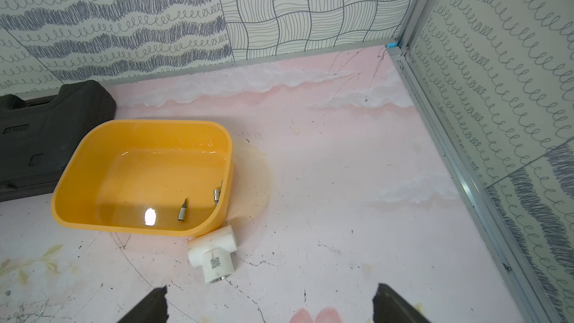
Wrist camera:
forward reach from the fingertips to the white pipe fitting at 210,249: 0.147 m
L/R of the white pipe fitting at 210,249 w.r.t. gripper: left
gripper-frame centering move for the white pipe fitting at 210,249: left 0.075 m, down 0.120 m
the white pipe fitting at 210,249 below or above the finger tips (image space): above
